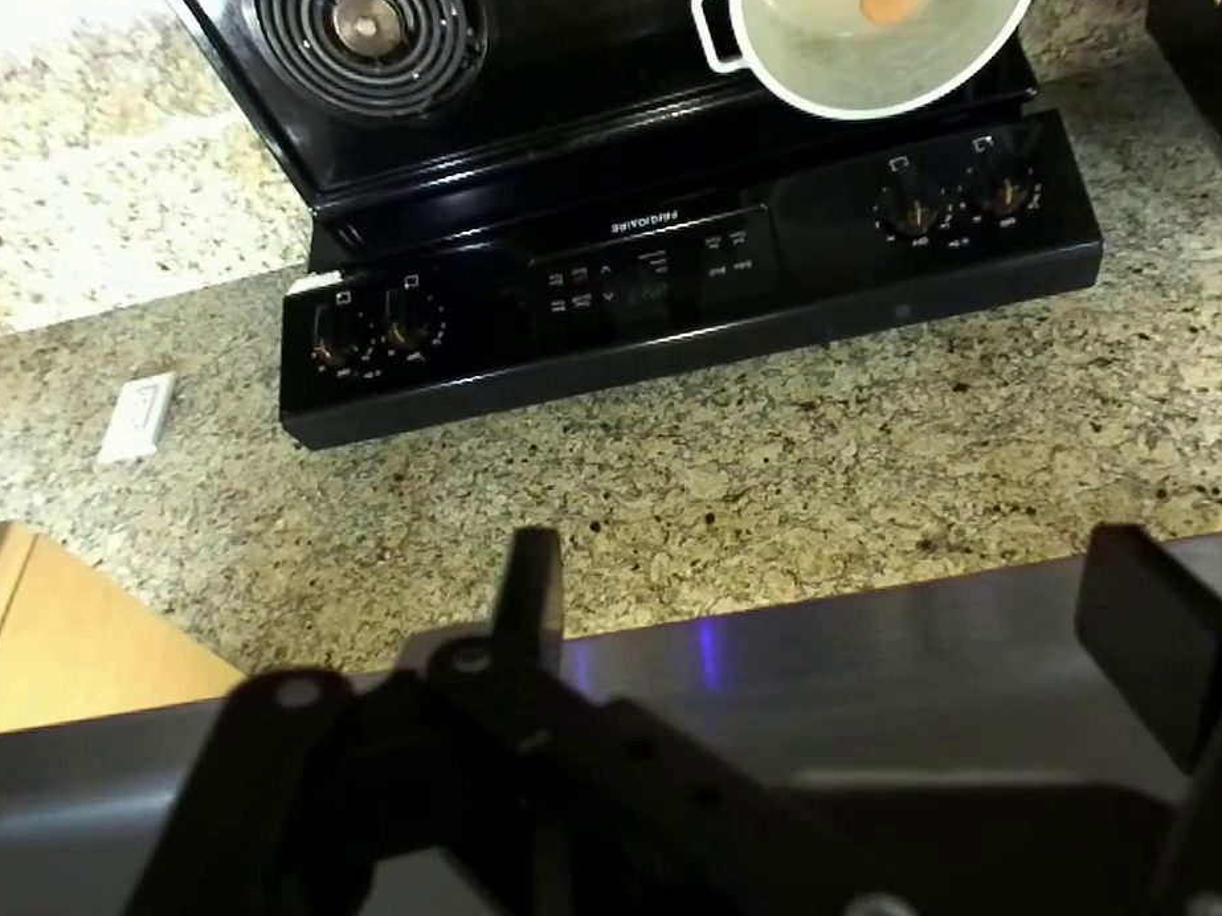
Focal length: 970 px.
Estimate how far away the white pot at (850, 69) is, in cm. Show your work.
True span: about 24.7 cm
Opposite edges: (706, 57), (990, 57)
Span in pixels = 990 - 706 = 284 px
Distance from the camera = focal length * true span / span in pixels = 970 * 24.7 / 284 = 84.4 cm
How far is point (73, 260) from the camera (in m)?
1.181
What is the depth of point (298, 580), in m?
0.910
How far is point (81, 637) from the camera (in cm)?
63.9
